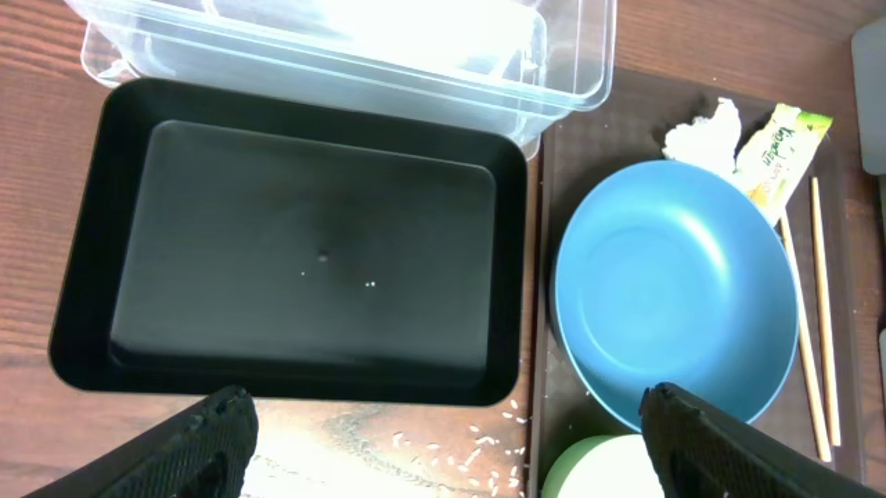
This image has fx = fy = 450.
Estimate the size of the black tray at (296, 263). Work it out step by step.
Real size ≈ 27.3 cm
Edge pixels: (76, 232), (521, 253)
Size in pixels = √((521 − 76)² + (253 − 232)²) = 445 px
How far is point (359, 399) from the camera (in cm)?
28.4
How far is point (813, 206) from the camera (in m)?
0.417
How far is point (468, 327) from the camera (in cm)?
32.9
